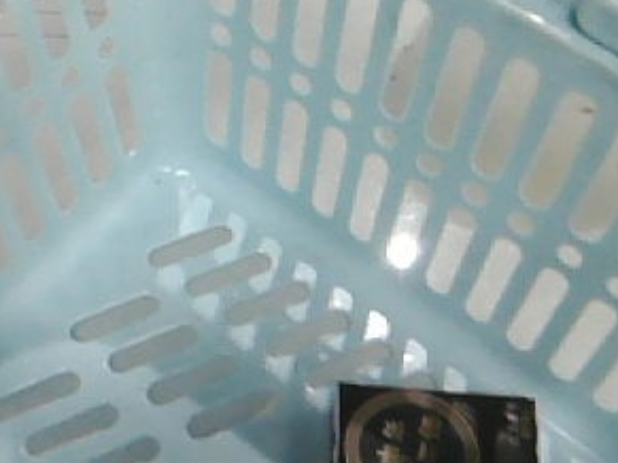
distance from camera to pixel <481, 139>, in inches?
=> I'd say 13.8 in.
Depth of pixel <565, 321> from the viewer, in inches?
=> Around 14.8 in.
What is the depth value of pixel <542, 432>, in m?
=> It's roughly 0.413 m from the lens.
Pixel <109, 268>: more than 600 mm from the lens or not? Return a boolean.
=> False
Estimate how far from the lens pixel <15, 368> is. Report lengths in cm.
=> I'd estimate 41.1 cm.
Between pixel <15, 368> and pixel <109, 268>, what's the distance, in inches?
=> 2.3 in
